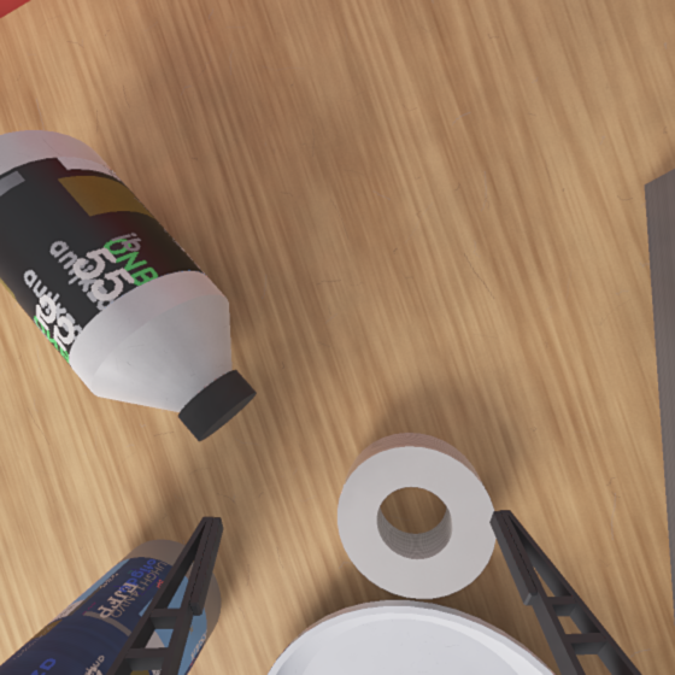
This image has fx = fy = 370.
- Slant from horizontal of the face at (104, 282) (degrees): 25 degrees
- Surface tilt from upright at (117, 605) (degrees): 0 degrees
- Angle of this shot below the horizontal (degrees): 80 degrees
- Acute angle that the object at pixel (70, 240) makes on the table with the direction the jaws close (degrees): 47 degrees
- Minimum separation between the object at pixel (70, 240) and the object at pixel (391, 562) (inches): 2.1 in
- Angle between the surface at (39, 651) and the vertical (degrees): 0 degrees
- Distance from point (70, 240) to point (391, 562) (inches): 7.1 in
